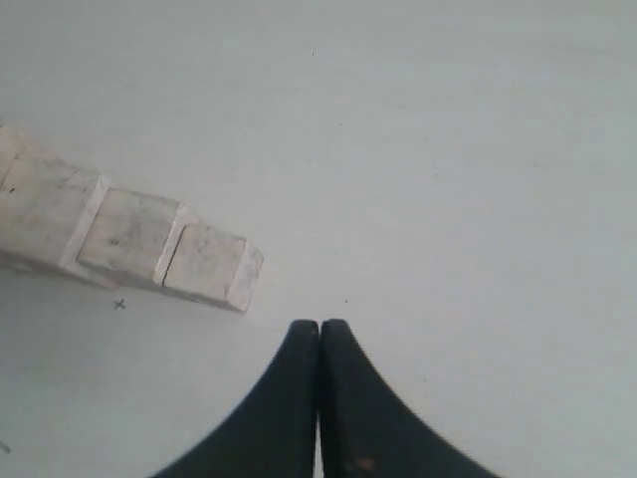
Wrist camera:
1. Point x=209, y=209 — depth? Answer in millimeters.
Approximately 326 mm.
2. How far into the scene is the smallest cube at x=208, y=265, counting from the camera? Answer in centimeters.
Approximately 27.0 cm.
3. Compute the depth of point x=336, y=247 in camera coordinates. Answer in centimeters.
Approximately 30.5 cm.
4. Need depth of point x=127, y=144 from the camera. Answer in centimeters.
Approximately 35.6 cm.
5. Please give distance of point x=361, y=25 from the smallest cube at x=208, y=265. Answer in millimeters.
Approximately 223 mm.
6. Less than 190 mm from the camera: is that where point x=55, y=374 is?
No.
